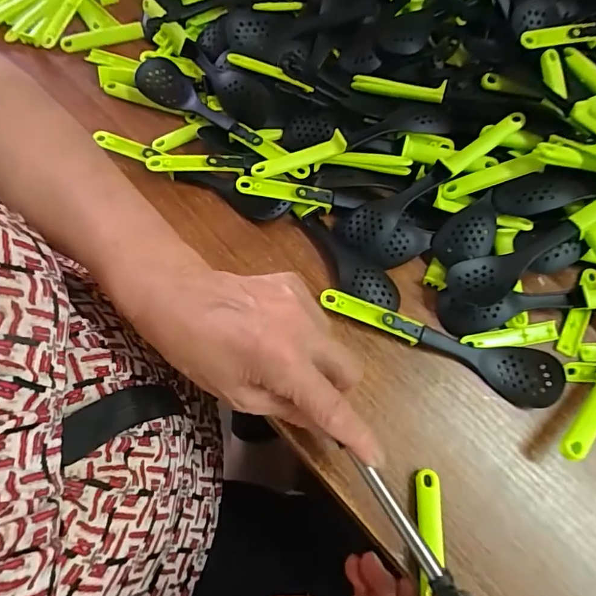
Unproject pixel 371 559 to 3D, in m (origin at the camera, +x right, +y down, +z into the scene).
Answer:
(0.046, 0.165, 0.286)

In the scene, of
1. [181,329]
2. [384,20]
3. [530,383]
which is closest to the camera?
[181,329]

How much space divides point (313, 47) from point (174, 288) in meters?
0.290

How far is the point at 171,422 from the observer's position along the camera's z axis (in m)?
0.324

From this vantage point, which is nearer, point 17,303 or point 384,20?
point 17,303

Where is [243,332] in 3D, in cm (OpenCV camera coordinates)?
(-2.9, 1.8, 23.5)

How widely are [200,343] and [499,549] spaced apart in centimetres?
23.2

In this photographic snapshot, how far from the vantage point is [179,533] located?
35.2 centimetres

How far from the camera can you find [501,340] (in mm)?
335

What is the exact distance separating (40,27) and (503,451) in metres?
0.540

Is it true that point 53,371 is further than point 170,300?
No

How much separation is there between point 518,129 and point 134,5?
0.409m

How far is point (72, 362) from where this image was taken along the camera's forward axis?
0.886 feet

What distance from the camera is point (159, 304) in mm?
257

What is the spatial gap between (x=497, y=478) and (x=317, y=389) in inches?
6.44

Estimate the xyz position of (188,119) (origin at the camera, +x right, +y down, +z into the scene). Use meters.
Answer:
(-0.099, -0.160, 0.399)

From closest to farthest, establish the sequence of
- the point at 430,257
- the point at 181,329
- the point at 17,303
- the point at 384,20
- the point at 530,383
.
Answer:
the point at 17,303
the point at 181,329
the point at 530,383
the point at 430,257
the point at 384,20

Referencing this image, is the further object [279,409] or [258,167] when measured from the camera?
[258,167]

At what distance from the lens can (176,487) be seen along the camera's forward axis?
32.4 centimetres

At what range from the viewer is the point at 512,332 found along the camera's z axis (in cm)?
33.6

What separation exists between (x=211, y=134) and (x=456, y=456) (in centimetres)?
31.7

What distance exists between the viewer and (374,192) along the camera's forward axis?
1.183 ft

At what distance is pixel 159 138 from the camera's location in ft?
1.258
